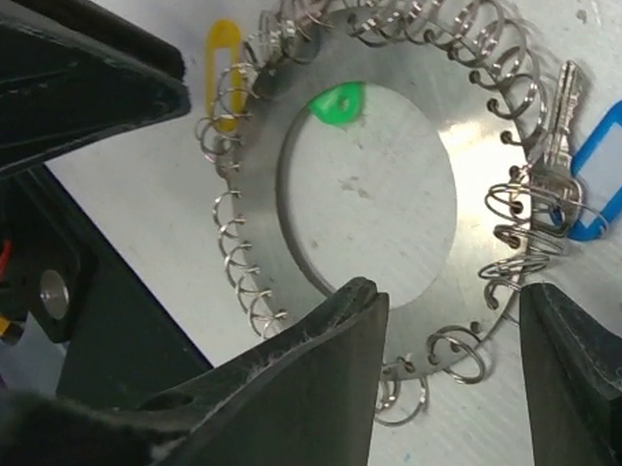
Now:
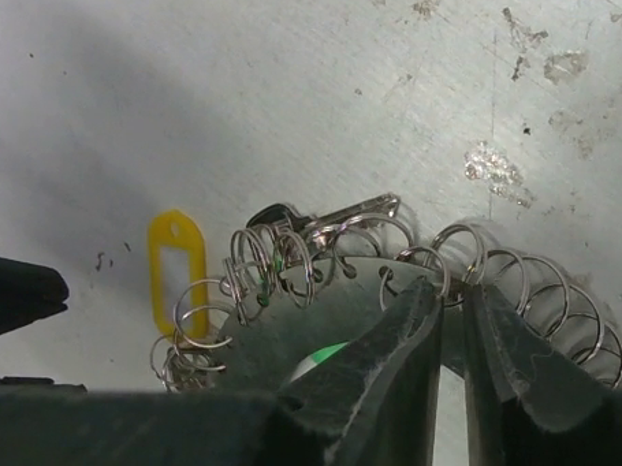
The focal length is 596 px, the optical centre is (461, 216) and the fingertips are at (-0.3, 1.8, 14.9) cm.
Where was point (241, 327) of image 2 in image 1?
[256, 101]
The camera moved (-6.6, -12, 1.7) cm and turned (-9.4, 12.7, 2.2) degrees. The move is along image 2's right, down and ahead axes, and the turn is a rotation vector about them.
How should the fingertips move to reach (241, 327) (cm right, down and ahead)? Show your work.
In image 1: (256, 101)
Lens distortion: small
Without the rotation = (256, 101) rotated by (9.4, -12.7, -2.2) degrees = (70, -13)
Disparity in y = -13 - 327 = -340 px
Pixels from centre = -13 - 216 = -229 px
Depth = (focal length * move down - pixels from centre * move ahead) / disparity = (596 * (-12) - (-229) * 1.7) / (-340) = (-7152 - (-389.3)) / (-340) = -6762.7 / (-340) = 19.9 cm
Right of the camera = (x - centre x) * depth / focal length = (241 - 461) * 19.9 / 596 = -7.3 cm
Down from the camera = (y - centre y) * depth / focal length = (327 - 216) * 19.9 / 596 = 3.7 cm
From the fingertips = (right, down, depth) - fingertips = (-7.3, 3.7, 19.9) - (-0.3, 1.8, 14.9) = (-7.0, 1.9, 5.0) cm
Between the fingers? no
